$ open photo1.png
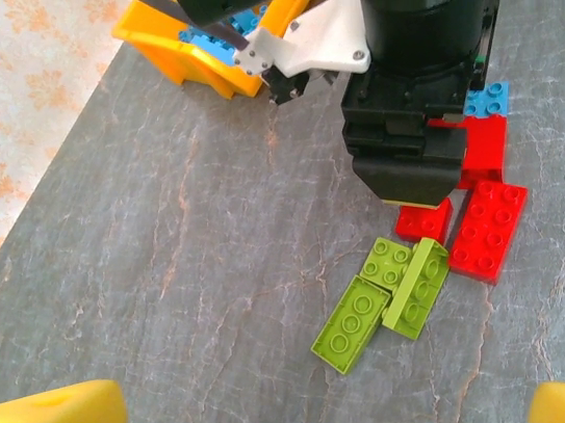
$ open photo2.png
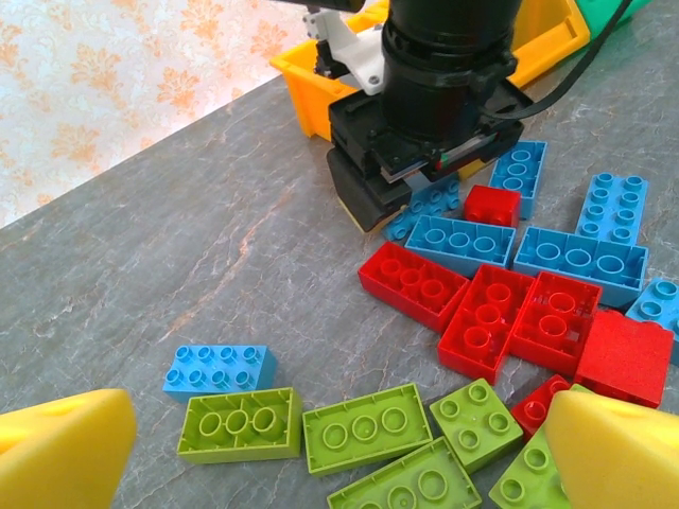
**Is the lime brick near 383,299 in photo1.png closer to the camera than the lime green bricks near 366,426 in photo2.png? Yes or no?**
no

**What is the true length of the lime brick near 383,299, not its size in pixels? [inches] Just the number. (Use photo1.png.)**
2.5

